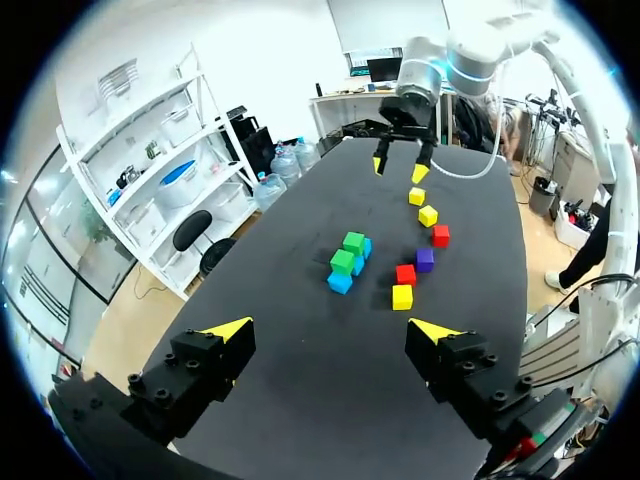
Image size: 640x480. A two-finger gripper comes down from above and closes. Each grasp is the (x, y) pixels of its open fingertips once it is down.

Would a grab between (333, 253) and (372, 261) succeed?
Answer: Yes

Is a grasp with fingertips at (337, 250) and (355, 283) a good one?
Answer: Yes

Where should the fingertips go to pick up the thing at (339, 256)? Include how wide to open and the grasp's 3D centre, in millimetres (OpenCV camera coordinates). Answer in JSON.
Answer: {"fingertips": [[335, 248], [373, 261]], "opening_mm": 79, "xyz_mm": [44, 18, 382]}

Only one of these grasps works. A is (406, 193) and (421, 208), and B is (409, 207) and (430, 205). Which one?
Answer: A

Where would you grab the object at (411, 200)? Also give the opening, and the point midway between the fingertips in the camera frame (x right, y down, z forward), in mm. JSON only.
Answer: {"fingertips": [[406, 200], [426, 197]], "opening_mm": 55, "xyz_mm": [213, -112, 479]}

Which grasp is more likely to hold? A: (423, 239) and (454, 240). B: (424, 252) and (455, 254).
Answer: A

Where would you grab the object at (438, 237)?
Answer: [[427, 238], [451, 239]]

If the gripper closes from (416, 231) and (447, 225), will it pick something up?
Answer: No

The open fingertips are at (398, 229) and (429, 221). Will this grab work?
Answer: No

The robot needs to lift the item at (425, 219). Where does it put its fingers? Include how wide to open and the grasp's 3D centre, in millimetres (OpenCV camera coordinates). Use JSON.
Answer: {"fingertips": [[410, 221], [440, 214]], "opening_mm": 75, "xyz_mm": [213, -59, 429]}

